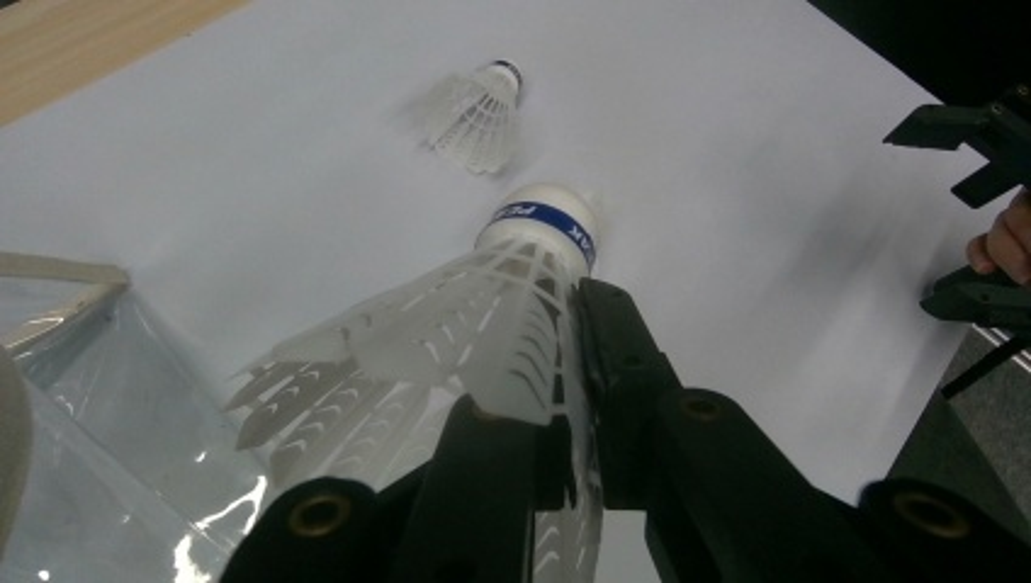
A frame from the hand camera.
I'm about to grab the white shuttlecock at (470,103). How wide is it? 59 millimeters.
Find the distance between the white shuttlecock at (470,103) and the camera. 346 millimeters.
